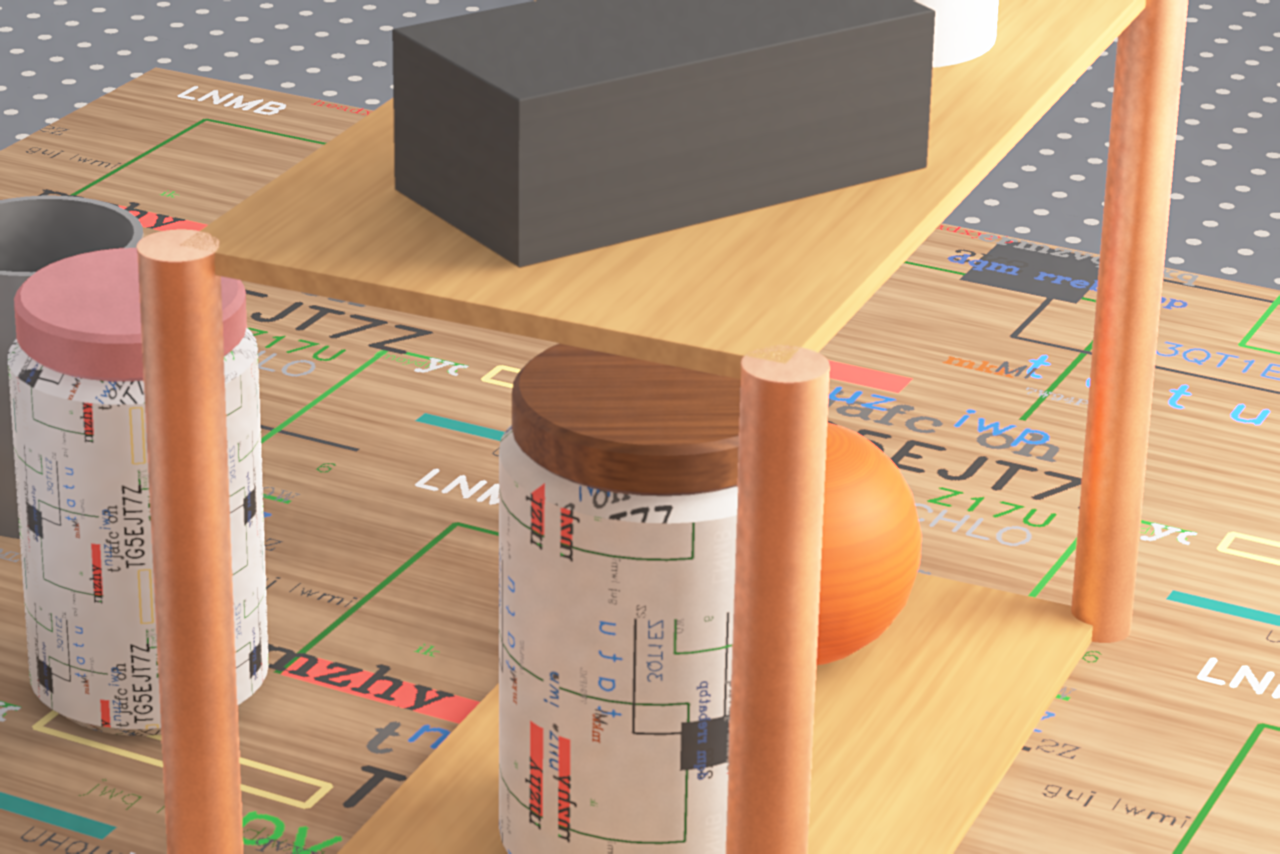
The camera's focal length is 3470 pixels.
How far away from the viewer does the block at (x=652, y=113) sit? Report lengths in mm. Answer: 833
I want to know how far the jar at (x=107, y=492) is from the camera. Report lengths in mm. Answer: 1016
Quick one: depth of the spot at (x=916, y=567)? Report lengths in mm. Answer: 1078
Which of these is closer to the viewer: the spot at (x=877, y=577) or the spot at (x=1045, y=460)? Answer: spot at (x=877, y=577)
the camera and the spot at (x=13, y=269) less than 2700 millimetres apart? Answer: Yes
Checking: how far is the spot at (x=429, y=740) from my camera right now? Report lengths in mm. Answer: 1059
